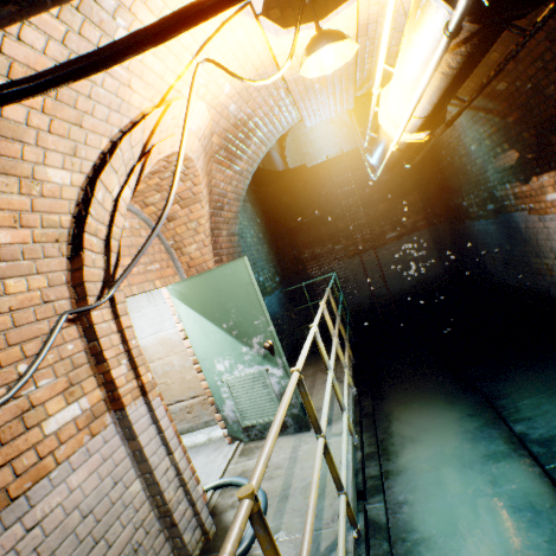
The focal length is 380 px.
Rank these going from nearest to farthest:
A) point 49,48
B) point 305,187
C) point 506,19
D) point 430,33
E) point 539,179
point 506,19, point 430,33, point 49,48, point 539,179, point 305,187

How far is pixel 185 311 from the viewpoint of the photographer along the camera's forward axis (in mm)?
4508

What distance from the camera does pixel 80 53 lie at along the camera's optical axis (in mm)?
2362

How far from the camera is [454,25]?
4.73ft

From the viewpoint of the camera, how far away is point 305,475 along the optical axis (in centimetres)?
339

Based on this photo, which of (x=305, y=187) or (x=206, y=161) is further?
(x=305, y=187)

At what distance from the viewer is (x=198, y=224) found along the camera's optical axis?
15.5 ft

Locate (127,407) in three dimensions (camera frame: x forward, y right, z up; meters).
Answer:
(2.76, -1.09, -0.95)

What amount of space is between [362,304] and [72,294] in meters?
9.03

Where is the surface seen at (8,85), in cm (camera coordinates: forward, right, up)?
(98, -63, 44)

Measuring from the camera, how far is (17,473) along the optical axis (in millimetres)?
1979

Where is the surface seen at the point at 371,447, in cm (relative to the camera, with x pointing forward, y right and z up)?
(493, 129, -233)

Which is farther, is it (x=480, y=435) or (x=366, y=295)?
(x=366, y=295)

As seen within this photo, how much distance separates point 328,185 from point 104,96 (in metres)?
8.46

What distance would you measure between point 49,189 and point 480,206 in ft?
24.1

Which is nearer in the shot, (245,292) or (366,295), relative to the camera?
(245,292)

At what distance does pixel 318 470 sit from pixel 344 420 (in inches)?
60.0

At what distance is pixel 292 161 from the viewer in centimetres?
2532

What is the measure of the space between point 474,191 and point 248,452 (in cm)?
651

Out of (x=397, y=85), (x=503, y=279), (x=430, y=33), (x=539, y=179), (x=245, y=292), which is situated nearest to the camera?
(x=430, y=33)

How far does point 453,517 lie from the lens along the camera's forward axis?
3440mm

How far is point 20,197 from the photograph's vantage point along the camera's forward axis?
7.55 ft

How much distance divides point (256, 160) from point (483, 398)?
16.4 ft
